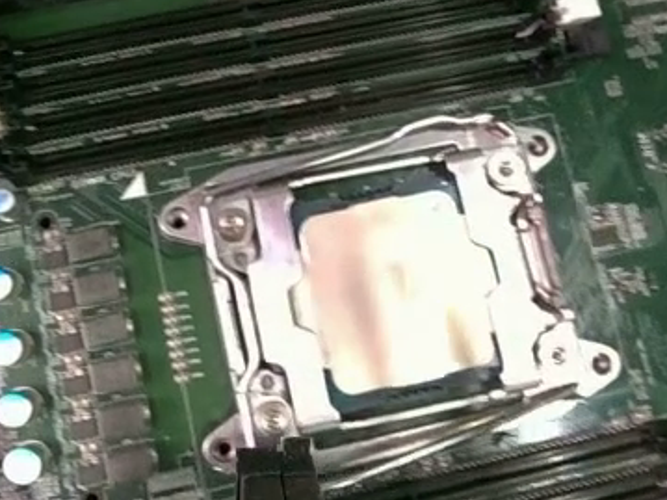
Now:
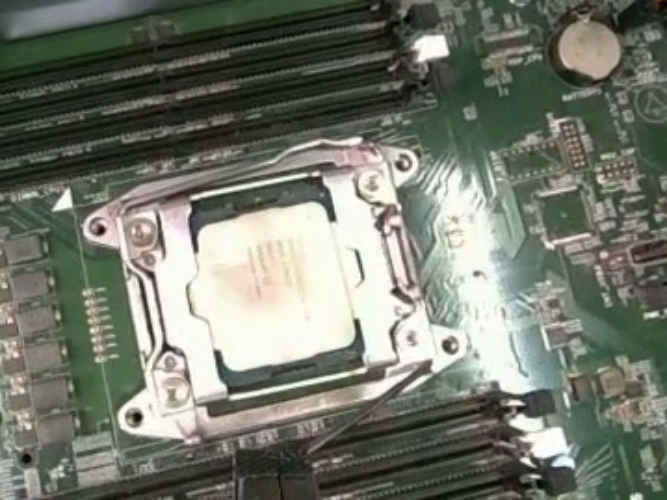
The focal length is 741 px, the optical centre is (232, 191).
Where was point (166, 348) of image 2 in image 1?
[262, 365]
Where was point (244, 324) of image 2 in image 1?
[358, 337]
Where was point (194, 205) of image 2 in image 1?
[294, 193]
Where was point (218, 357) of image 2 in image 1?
[328, 377]
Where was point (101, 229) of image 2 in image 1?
[179, 222]
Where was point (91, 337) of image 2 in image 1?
[170, 351]
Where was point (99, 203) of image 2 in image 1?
[178, 191]
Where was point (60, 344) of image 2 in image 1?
[133, 360]
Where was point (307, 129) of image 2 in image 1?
[423, 105]
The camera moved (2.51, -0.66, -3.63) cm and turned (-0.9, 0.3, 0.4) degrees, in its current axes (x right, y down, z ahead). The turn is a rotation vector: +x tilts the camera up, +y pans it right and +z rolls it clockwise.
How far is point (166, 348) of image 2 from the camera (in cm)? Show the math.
Same point in image 1: (262, 365)
Lens distortion: small
Without the rotation = (262, 365) rotated by (0.9, -0.3, -0.4) degrees = (259, 353)
Shift in x = 259 - 166 = 93 px
Pixels from centre = 259 - 232 = 27 px
Depth = (focal length · move right - pixels from centre · move ahead) / shift = (741 · 2.51 - 27 · (-3.63)) / 93 = (1859.91 - (-98.01)) / 93 = 1957.92 / 93 = 21.1 cm
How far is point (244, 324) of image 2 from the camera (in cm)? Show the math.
Same point in image 1: (358, 337)
Lens distortion: small
Without the rotation = (358, 337) rotated by (0.9, -0.3, -0.4) degrees = (355, 324)
Shift in x = 355 - 244 = 111 px
Pixels from centre = 355 - 232 = 123 px
Depth = (focal length · move right - pixels from centre · move ahead) / shift = (741 · 2.51 - 123 · (-3.63)) / 111 = (1859.91 - (-446.49)) / 111 = 2306.4 / 111 = 20.8 cm
